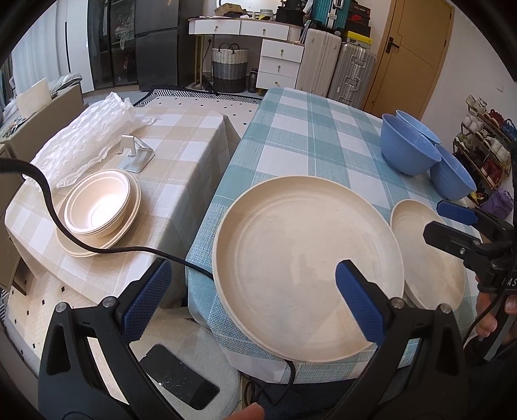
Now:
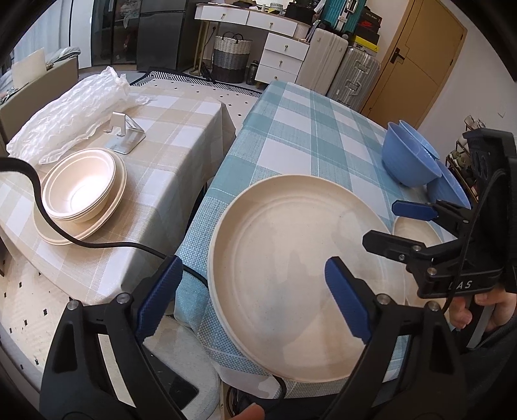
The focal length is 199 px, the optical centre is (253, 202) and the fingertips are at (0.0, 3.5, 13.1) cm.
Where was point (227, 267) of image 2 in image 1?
[230, 263]
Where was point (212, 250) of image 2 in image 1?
[215, 249]
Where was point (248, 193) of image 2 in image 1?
[247, 195]
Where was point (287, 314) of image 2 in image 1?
[292, 302]
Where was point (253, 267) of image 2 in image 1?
[255, 262]
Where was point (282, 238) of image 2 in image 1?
[282, 235]
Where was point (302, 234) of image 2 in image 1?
[301, 230]
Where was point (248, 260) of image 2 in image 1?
[250, 256]
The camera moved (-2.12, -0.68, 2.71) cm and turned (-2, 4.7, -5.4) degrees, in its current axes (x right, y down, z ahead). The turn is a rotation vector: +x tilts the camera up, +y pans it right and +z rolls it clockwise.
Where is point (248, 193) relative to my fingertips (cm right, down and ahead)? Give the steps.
Match in image 1: (247, 195)
Lens distortion: too large to triangulate
Depth ≈ 20.7 cm
Right of the camera = (x - centre x) · depth / focal length = (248 - 253) · 20.7 / 199 = -0.5 cm
Down from the camera = (y - centre y) · depth / focal length = (193 - 202) · 20.7 / 199 = -0.9 cm
From the fingertips = (right, down, depth) - fingertips = (-0.5, -0.9, 20.7) - (0.0, 3.5, 13.1) = (-0.5, -4.4, 7.6) cm
Between the fingers? no
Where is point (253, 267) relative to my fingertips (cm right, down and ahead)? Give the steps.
Match in image 1: (255, 262)
Lens distortion: small
Corrected for the turn = (255, 262) rotated by (2, -4.7, 5.4) degrees = (233, 254)
Disparity in x = 233 - 253 = -20 px
Pixels from centre = 233 - 253 = -20 px
Depth = (focal length · move right - pixels from centre · move ahead) / disparity = (199 · (-2.12) - (-20) · 2.71) / (-20) = (-421.88 - (-54.2)) / (-20) = -367.68 / (-20) = 18.4 cm
Right of the camera ≈ 0.0 cm
Down from the camera ≈ 6.3 cm
From the fingertips = (right, down, depth) - fingertips = (0.0, 6.3, 18.4) - (0.0, 3.5, 13.1) = (0.0, 2.8, 5.3) cm
Between the fingers? no
